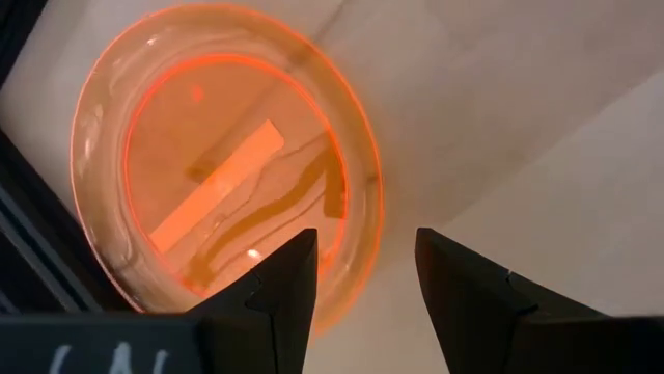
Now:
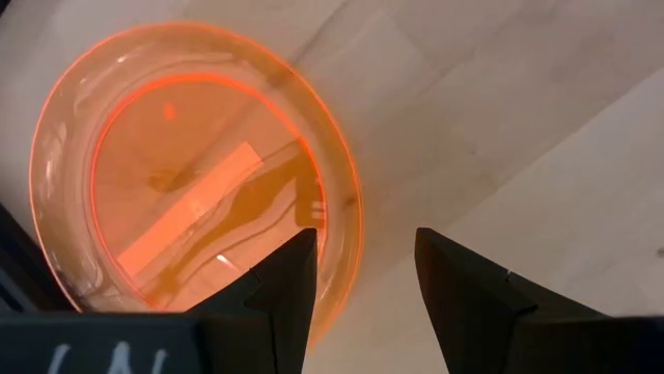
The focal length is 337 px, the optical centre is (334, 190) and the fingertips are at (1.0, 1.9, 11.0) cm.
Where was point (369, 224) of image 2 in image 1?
[390, 205]
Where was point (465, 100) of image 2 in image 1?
[490, 74]
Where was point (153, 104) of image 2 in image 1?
[181, 84]
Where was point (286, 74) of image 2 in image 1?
[308, 51]
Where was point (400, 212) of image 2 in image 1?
[422, 193]
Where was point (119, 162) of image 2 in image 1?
[150, 141]
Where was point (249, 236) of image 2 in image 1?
[273, 218]
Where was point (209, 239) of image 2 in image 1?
[234, 220]
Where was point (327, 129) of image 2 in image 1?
[349, 108]
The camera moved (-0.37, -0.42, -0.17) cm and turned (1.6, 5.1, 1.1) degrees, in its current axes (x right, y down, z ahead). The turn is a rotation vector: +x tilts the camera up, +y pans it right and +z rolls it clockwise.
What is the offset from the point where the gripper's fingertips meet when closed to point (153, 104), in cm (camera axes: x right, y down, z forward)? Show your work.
In image 1: (181, 84)
Lens distortion: small
Without the rotation = (181, 84) rotated by (-1.6, -5.1, -1.1) degrees = (143, 93)
Shift in y = 93 - 104 = -11 px
Pixels from centre = 93 - 190 = -97 px
Depth = (focal length × move down - pixels from centre × move ahead) / shift = (337 × (-0.42) - (-97) × (-0.17)) / (-11) = (-141.54 - 16.49) / (-11) = -158.03 / (-11) = 14.4 cm
Right of the camera = (x - centre x) × depth / focal length = (153 - 334) × 14.4 / 337 = -7.7 cm
Down from the camera = (y - centre y) × depth / focal length = (104 - 190) × 14.4 / 337 = -3.7 cm
From the fingertips = (right, down, depth) - fingertips = (-7.7, -3.7, 14.4) - (1.0, 1.9, 11.0) = (-8.7, -5.6, 3.4) cm
Would the fingertips close on that exact spot? no
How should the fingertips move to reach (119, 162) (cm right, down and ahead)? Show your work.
In image 1: (150, 141)
Lens distortion: small
Without the rotation = (150, 141) rotated by (-1.6, -5.1, -1.1) degrees = (109, 152)
Shift in x = 109 - 119 = -10 px
Pixels from centre = 109 - 334 = -225 px
Depth = (focal length × move right - pixels from centre × move ahead) / shift = (337 × (-0.37) - (-225) × (-0.17)) / (-10) = (-124.69 - 38.25) / (-10) = -162.94 / (-10) = 16.3 cm
Right of the camera = (x - centre x) × depth / focal length = (119 - 334) × 16.3 / 337 = -10.4 cm
Down from the camera = (y - centre y) × depth / focal length = (162 - 190) × 16.3 / 337 = -1.4 cm
From the fingertips = (right, down, depth) - fingertips = (-10.4, -1.4, 16.3) - (1.0, 1.9, 11.0) = (-11.4, -3.3, 5.3) cm
Would the fingertips close on that exact spot? no
